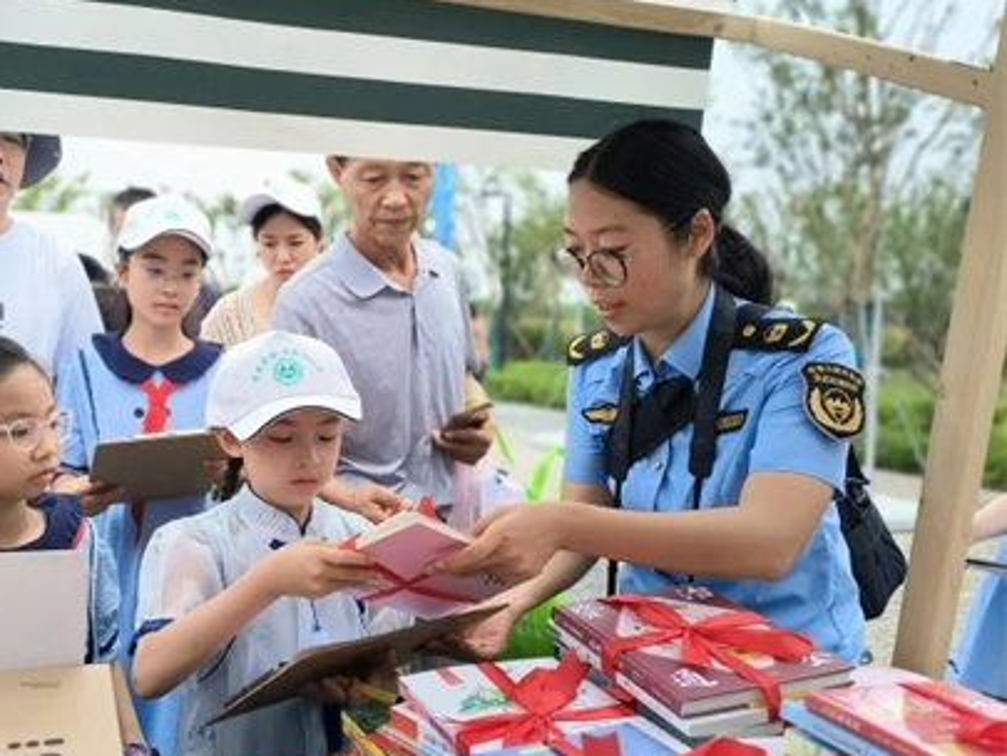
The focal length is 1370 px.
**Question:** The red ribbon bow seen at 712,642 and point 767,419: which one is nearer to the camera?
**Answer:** The red ribbon bow seen at 712,642

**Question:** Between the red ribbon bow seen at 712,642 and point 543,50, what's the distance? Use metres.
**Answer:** About 0.76 m

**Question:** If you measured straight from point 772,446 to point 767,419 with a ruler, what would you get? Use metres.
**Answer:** About 0.04 m

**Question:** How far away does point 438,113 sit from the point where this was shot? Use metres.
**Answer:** About 1.63 m

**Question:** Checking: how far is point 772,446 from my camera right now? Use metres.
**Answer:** About 1.43 m

